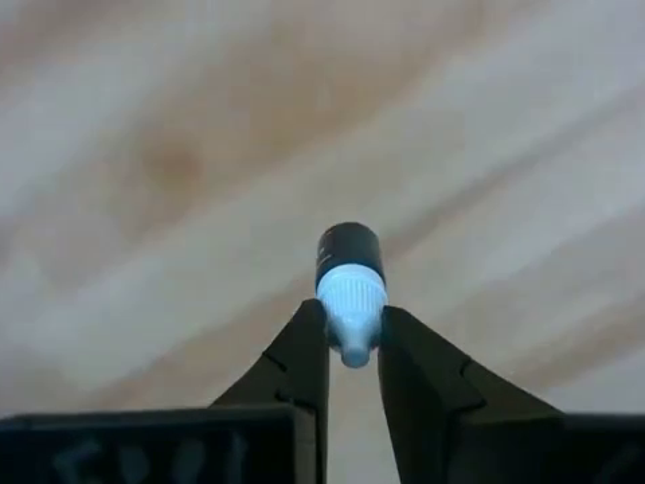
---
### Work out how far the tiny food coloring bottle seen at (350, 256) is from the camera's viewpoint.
~10.8 cm

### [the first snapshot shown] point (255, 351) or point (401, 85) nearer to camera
point (401, 85)

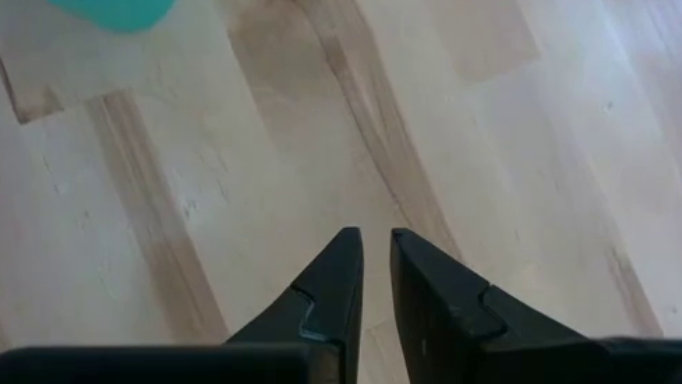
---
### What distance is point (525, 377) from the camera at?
~5.1 cm

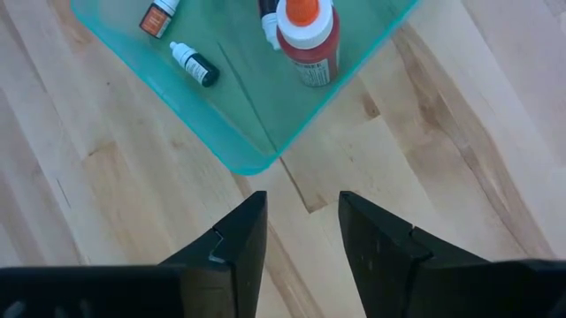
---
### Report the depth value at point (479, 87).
~21.0 cm

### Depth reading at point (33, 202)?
~29.1 cm

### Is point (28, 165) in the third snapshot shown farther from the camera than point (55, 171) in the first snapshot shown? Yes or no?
yes

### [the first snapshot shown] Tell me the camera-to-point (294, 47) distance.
~14.2 cm

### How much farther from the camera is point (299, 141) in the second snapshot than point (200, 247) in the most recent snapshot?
12.5 cm

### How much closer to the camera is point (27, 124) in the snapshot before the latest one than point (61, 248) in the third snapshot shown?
11.2 cm

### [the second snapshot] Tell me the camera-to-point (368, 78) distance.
~19.7 cm

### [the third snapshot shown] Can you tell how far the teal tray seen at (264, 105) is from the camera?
~24.1 cm

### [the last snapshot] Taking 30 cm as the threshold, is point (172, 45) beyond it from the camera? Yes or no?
no

